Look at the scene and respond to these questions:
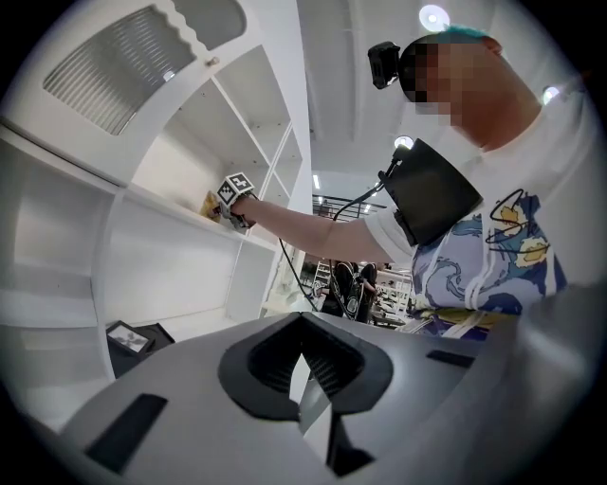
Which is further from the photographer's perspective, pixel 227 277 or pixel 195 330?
pixel 227 277

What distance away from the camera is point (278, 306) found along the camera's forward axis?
1321 mm

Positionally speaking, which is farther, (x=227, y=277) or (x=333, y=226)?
(x=227, y=277)

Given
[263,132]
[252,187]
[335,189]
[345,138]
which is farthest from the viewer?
[335,189]

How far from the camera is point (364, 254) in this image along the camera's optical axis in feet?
1.03

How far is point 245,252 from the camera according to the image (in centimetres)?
83.6

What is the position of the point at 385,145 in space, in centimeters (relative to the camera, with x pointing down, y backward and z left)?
(-296.7, -353.5, -252.5)

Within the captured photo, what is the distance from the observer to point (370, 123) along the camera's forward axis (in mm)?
3147

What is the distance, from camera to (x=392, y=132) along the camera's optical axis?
3122 mm

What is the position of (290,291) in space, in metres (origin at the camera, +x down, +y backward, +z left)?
(0.581, -1.633, 0.143)

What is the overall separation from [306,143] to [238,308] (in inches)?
72.50

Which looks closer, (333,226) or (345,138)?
(333,226)

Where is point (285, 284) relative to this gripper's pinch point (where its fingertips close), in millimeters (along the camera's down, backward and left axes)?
(416, -1423, 194)

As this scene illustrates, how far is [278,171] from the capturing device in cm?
88.5

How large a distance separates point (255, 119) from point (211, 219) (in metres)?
0.60

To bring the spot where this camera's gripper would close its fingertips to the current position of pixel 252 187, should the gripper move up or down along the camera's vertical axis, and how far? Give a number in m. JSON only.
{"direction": "up", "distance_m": 0.222}

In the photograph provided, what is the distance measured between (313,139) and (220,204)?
16.399ft

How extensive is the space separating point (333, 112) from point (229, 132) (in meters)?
4.54

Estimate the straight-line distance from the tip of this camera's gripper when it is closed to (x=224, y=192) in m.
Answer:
0.40

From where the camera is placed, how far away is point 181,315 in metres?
0.50

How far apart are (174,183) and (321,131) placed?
191.58 inches

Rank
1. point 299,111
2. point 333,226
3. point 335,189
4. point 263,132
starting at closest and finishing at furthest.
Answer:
point 333,226
point 263,132
point 299,111
point 335,189

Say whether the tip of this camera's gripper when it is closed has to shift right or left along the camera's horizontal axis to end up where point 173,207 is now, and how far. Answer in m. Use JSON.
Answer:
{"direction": "left", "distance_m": 0.305}

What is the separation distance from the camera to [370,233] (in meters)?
0.30

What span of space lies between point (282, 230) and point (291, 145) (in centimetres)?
66.2

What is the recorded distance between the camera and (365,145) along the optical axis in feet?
12.38

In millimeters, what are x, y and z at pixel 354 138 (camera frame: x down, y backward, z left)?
(-3211, -3736, -1589)
